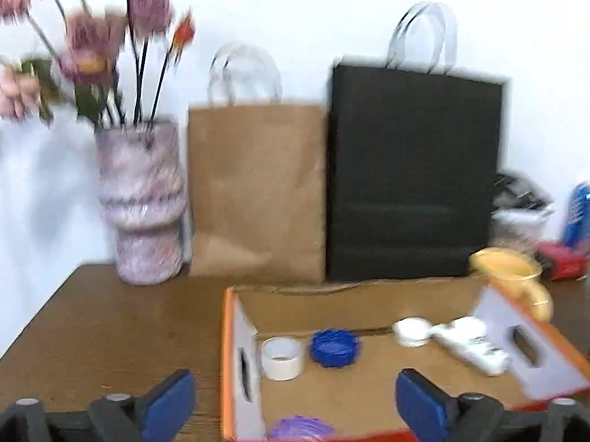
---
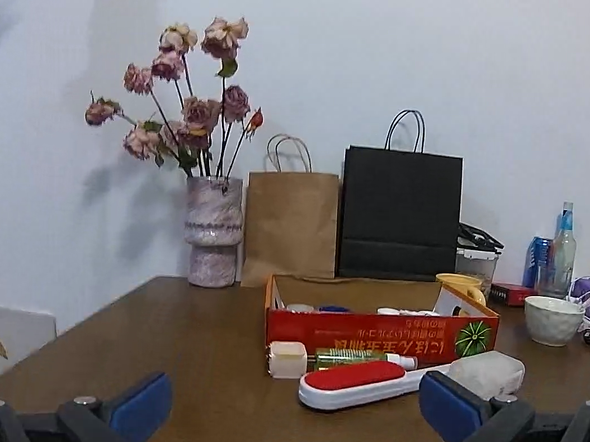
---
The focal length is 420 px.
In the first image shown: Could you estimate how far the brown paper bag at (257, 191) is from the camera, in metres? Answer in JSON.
{"result_m": 0.61}
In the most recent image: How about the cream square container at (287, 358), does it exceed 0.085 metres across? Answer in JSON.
{"result": false}
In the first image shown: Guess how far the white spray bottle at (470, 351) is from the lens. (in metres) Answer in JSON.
{"result_m": 0.44}
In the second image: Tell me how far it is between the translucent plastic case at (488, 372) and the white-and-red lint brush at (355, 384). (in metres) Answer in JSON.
{"result_m": 0.16}
